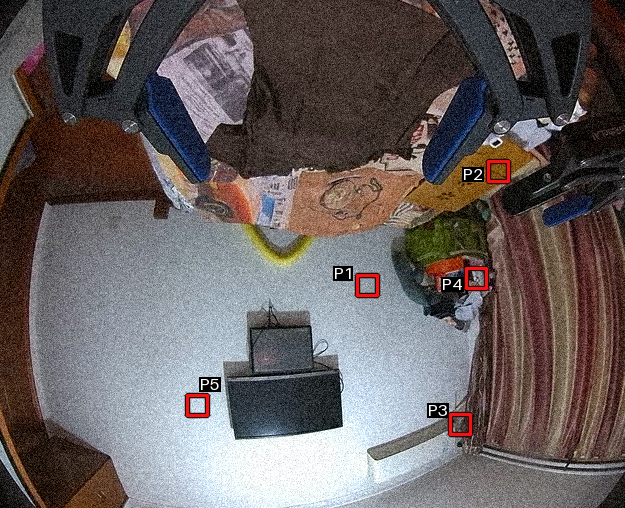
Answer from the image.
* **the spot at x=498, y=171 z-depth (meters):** 0.7
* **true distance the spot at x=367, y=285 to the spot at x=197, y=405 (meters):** 1.5
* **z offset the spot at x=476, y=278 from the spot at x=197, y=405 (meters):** 0.4
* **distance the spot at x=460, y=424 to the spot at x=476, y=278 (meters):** 1.5
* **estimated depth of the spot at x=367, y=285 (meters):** 1.8
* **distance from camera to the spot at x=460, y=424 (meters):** 1.7
